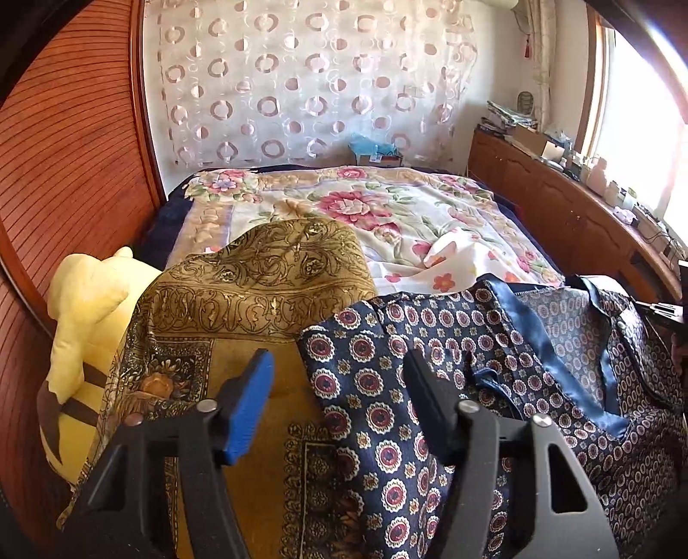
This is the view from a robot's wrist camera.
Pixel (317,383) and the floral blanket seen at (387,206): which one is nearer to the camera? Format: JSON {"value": "pixel (317,383)"}
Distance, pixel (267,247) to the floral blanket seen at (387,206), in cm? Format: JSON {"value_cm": 77.6}
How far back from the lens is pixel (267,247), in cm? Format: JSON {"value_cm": 20.1}
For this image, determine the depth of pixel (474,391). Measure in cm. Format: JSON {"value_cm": 16.2}
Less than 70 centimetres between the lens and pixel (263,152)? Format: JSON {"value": false}
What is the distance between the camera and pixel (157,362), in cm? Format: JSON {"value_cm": 14.4}
